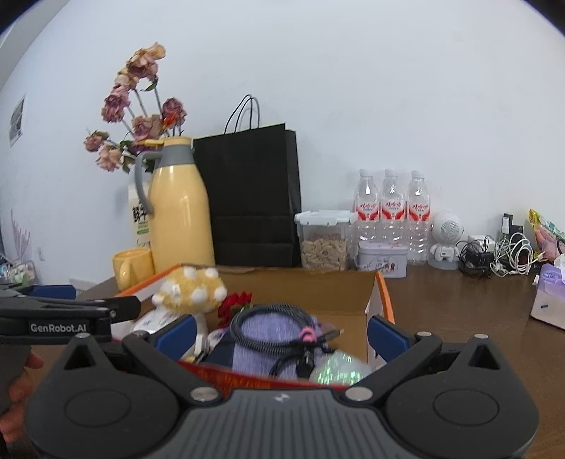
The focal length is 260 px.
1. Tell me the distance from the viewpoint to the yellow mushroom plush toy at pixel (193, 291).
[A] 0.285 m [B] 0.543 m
[A] 0.285 m
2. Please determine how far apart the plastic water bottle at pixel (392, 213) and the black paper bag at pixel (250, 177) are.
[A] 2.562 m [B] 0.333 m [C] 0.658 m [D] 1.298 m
[B] 0.333 m
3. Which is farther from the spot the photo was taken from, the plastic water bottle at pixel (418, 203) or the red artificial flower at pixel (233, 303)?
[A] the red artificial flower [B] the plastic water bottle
[B] the plastic water bottle
